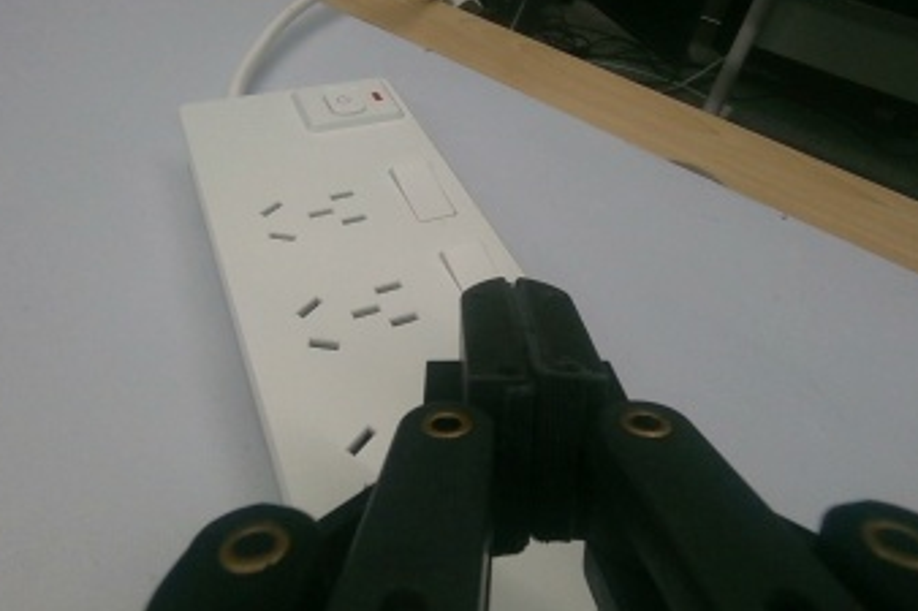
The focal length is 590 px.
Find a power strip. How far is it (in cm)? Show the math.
Position in the image: (354, 237)
Opposite edges: (235, 315), (499, 243)
Apparent size = √((499 - 235)² + (315 - 243)²) = 274 px
Real size ≈ 8.3 cm
Depth = focal length · real size / apparent size = 590 · 8.3 / 274 = 17.9 cm
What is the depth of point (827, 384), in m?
0.197
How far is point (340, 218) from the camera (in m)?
0.190
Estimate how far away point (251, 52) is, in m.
0.278
